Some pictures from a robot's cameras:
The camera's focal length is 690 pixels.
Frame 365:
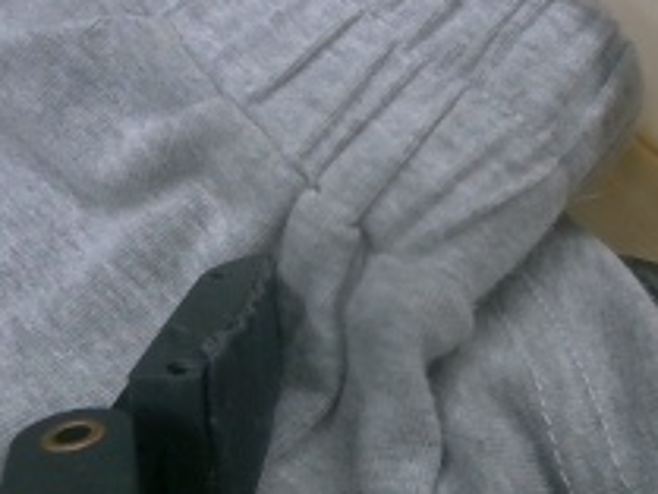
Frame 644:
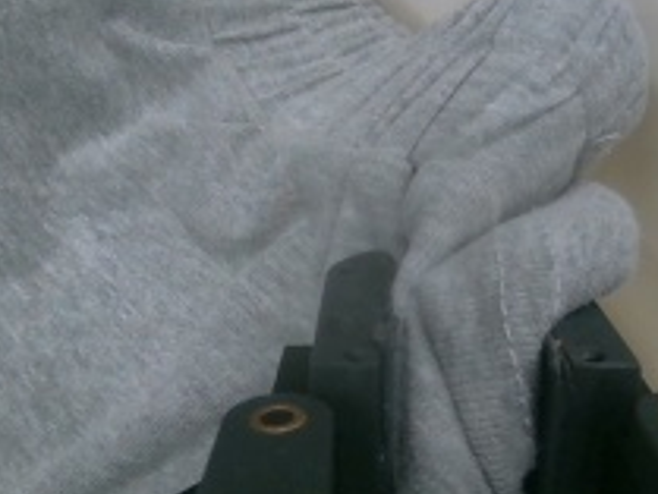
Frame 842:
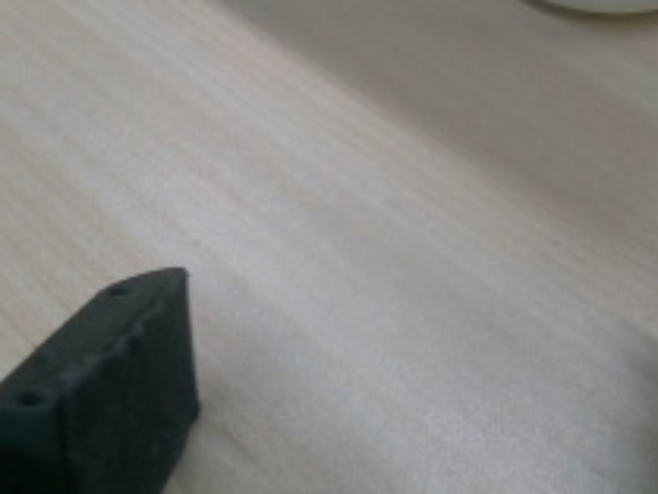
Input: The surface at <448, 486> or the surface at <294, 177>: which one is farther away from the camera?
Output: surface at <294, 177>
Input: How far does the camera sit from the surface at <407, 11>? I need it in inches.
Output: 5.8
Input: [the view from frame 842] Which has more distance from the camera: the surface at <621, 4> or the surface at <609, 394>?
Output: surface at <621, 4>
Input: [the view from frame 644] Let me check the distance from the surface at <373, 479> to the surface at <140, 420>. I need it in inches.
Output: 2.3
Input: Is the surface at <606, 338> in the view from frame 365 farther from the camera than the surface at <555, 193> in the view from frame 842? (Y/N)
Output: N
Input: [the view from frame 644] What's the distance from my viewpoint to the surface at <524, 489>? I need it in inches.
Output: 3.1
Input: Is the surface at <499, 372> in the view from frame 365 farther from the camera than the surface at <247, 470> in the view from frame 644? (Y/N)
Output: Y
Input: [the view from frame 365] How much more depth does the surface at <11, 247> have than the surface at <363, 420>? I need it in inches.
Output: 0.8
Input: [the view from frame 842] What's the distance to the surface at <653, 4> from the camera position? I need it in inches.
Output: 5.2
